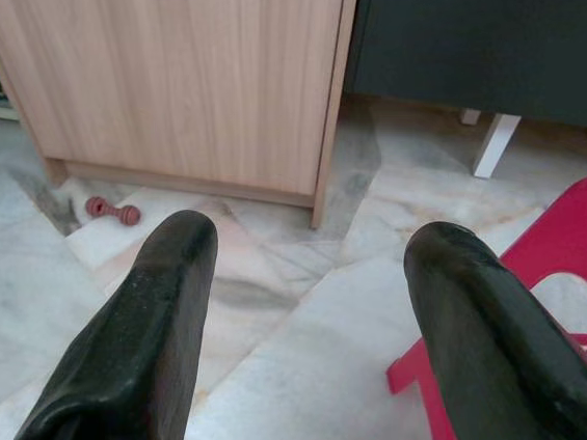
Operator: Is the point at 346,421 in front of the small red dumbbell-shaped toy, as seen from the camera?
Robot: Yep.
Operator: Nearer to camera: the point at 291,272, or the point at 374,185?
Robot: The point at 291,272, by the look of it.
